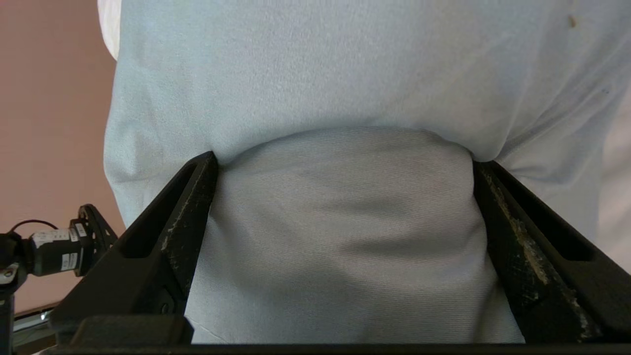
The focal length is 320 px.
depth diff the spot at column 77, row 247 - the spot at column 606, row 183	44 cm.
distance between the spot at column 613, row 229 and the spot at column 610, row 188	2 cm.
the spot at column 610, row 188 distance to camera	15 cm.
